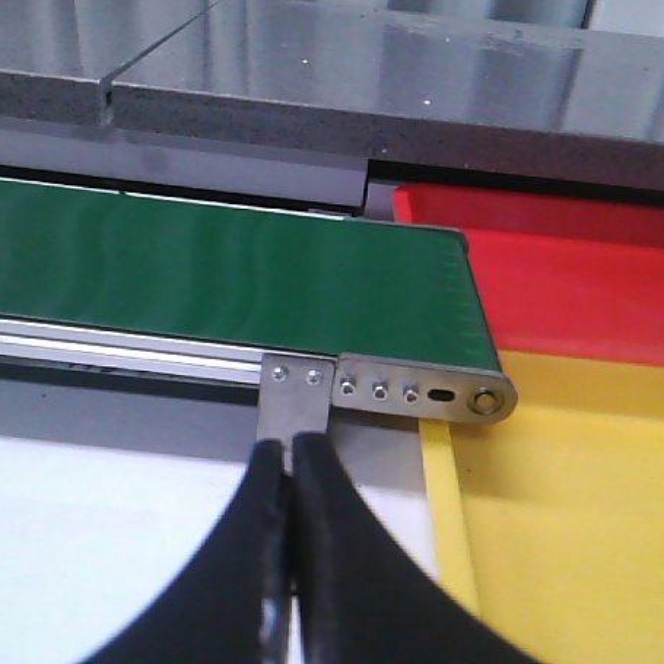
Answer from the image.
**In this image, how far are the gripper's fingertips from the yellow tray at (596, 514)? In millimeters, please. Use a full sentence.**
The separation between the fingertips and the yellow tray at (596, 514) measures 276 millimeters.

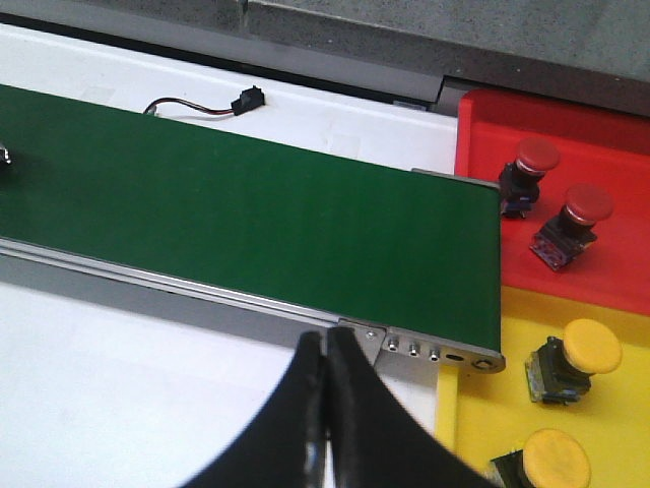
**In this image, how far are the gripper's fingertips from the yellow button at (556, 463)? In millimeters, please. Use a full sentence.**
The separation between the fingertips and the yellow button at (556, 463) measures 236 millimeters.

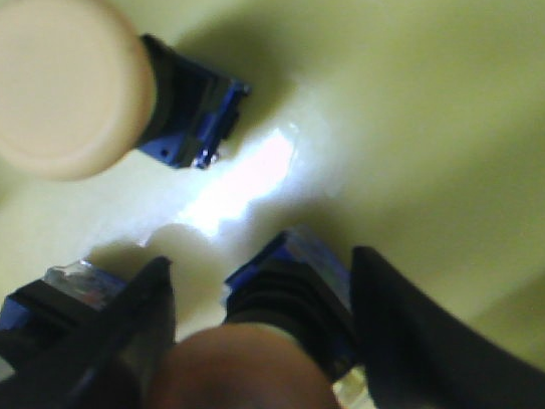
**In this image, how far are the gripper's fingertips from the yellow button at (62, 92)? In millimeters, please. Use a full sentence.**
The separation between the fingertips and the yellow button at (62, 92) measures 63 millimeters.

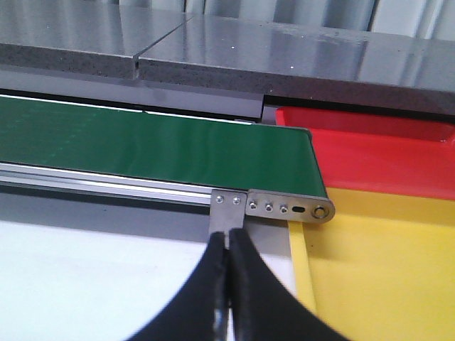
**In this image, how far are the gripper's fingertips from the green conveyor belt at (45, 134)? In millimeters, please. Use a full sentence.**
The separation between the fingertips and the green conveyor belt at (45, 134) measures 337 millimeters.

